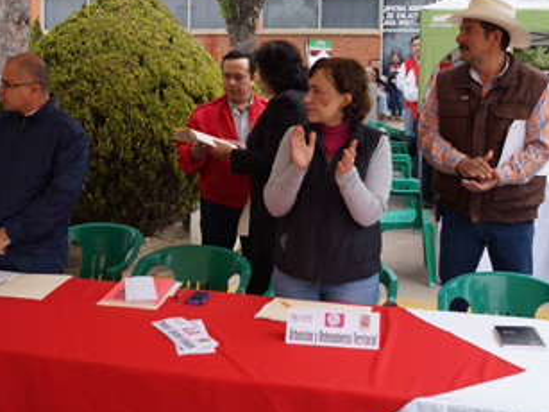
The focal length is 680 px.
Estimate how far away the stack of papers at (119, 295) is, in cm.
262.7
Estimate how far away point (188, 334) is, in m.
2.236
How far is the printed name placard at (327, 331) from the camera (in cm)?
223.8
